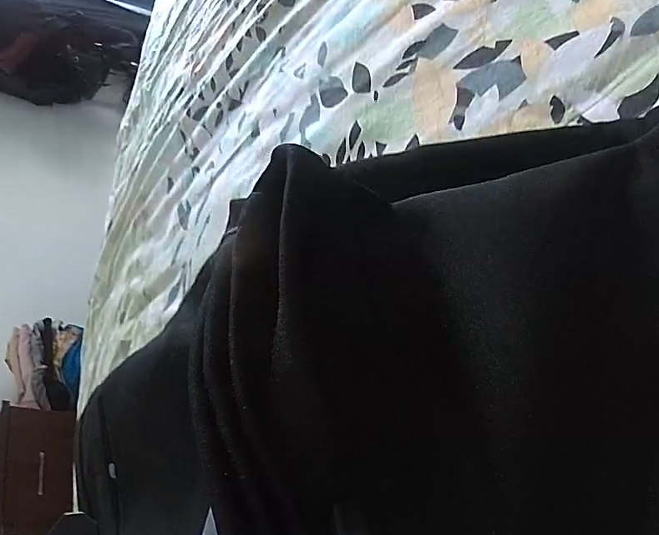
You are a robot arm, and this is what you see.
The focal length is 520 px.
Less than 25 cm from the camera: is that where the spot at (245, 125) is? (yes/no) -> no
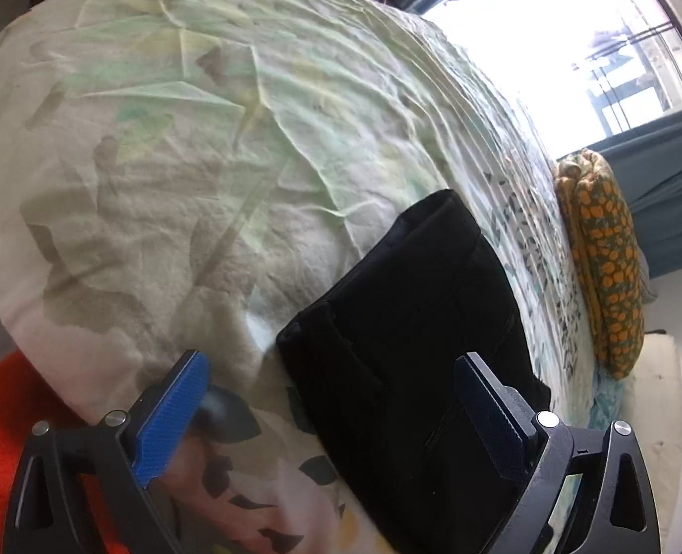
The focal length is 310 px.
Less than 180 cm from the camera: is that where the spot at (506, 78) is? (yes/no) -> yes
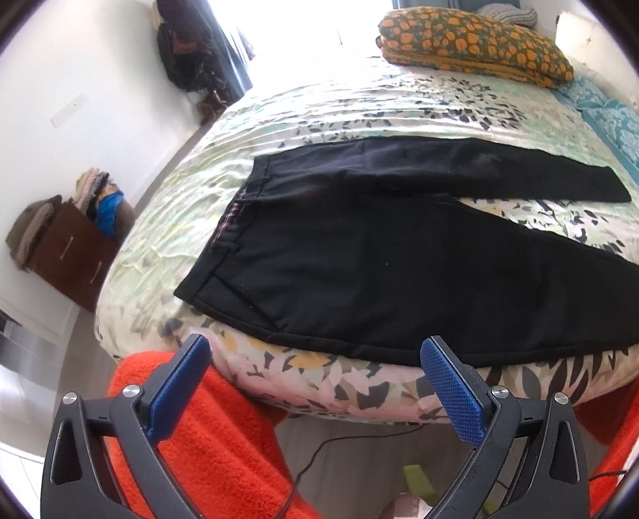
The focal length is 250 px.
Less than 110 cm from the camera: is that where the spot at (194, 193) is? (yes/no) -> yes
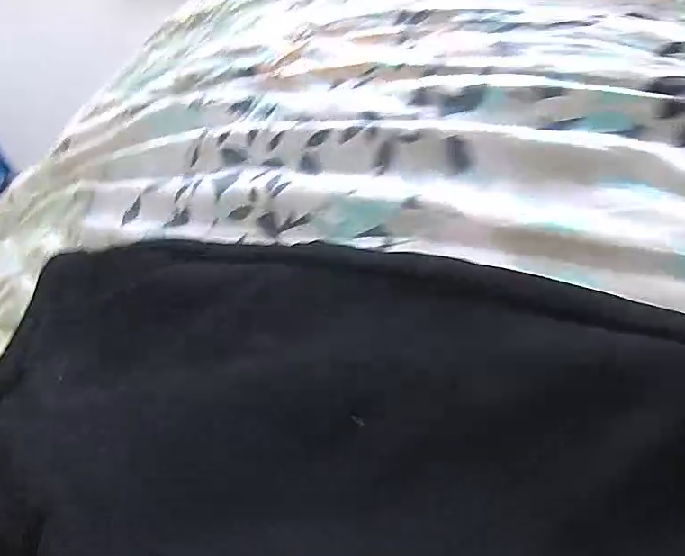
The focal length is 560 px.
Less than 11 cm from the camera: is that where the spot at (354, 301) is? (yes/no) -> no
